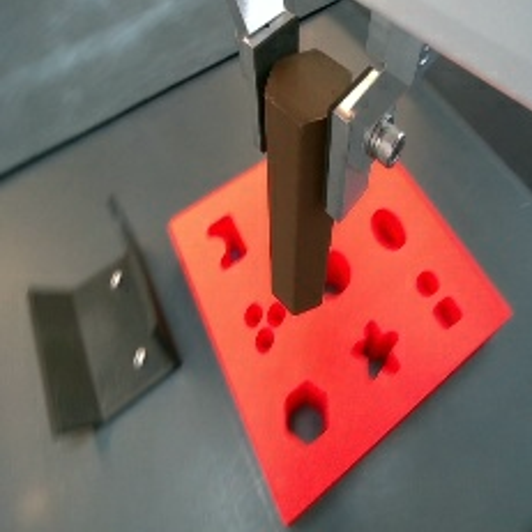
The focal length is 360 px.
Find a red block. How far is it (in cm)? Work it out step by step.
Position in the image: (406, 302)
Edges: (226, 374), (439, 214)
Span in the image = sqrt((439 - 226)**2 + (374 - 214)**2) = 266 px
Actual span ~ 22.9 cm
Depth = focal length * actual span / span in the image = 360 * 22.9 / 266 = 31.0 cm
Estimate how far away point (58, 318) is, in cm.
34.5
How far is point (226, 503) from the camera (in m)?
0.29
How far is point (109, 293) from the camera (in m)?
0.37
